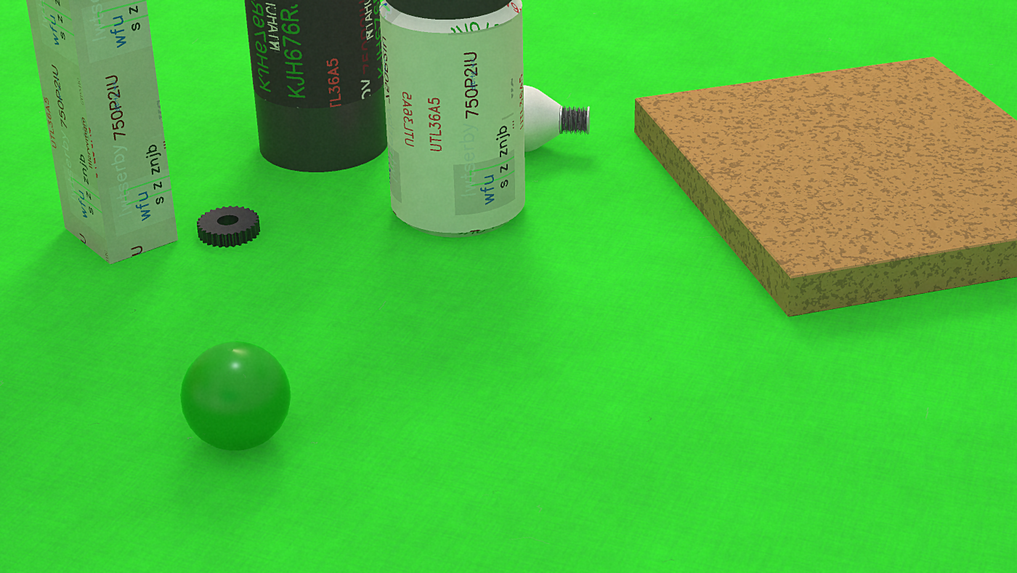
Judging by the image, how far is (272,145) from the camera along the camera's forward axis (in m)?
0.979

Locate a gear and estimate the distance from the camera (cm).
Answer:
(228, 226), 90.6 cm

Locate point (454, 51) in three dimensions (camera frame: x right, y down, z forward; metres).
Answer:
(-0.027, -0.116, 0.847)

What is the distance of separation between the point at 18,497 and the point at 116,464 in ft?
0.142

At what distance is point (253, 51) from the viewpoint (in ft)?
3.149

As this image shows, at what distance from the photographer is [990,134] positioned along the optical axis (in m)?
0.950

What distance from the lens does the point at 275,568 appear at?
67.5 centimetres

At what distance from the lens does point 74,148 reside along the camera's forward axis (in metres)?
0.872

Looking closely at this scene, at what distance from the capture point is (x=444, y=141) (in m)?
0.872

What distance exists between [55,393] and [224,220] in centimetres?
16.7

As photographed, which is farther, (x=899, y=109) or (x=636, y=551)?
(x=899, y=109)

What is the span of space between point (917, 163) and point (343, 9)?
32.2cm

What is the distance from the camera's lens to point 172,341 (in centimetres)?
82.2

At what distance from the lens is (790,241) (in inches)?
33.42

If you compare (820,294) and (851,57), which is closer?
(820,294)

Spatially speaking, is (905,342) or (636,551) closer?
(636,551)

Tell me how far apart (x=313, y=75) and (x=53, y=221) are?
163mm

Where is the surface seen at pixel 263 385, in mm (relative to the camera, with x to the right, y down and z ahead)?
(-104, 42, 721)
